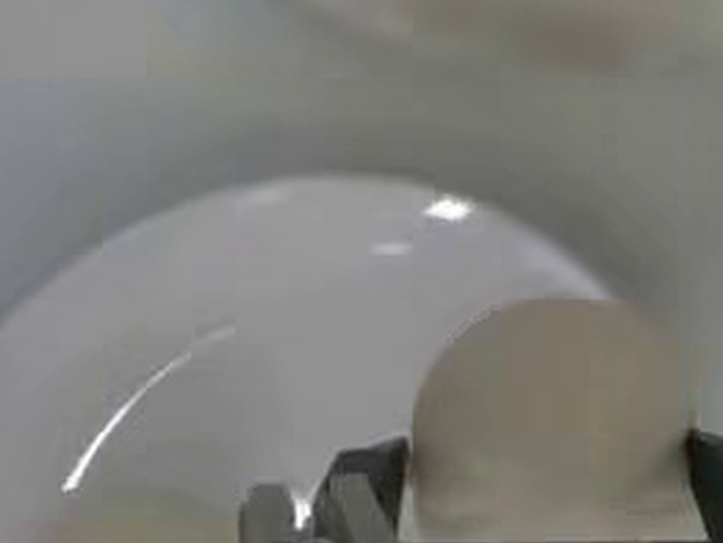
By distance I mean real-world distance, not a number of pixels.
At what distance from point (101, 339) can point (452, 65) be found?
18.0cm

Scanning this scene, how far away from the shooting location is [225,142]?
37.5 cm

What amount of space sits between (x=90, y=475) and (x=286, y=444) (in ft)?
0.23

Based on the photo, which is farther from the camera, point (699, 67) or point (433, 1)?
point (699, 67)

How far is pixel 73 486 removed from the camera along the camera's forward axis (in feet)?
1.15

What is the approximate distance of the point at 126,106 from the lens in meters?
0.37

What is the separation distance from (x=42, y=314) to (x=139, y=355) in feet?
0.12

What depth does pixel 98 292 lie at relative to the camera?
1.135 feet

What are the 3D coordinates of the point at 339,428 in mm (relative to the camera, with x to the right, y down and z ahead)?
(-7, 62, 371)

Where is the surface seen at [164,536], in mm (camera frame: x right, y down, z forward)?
(-71, 98, 357)

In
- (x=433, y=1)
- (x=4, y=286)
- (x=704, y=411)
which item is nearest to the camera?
(x=433, y=1)

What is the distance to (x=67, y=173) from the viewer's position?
364 mm

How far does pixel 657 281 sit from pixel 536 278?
7.2cm

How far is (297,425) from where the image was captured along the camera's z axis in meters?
0.37

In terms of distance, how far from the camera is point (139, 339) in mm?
354

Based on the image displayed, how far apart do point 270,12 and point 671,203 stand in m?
0.20

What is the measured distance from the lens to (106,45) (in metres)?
0.37

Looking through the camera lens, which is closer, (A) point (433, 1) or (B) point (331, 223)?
(A) point (433, 1)

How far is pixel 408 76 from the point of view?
389 millimetres

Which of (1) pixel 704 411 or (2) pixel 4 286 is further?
(1) pixel 704 411

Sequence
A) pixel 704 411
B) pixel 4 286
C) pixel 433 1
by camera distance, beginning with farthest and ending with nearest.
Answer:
pixel 704 411
pixel 4 286
pixel 433 1

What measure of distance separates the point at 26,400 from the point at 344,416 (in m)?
0.11

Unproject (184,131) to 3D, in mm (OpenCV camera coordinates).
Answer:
(-68, -55, 372)
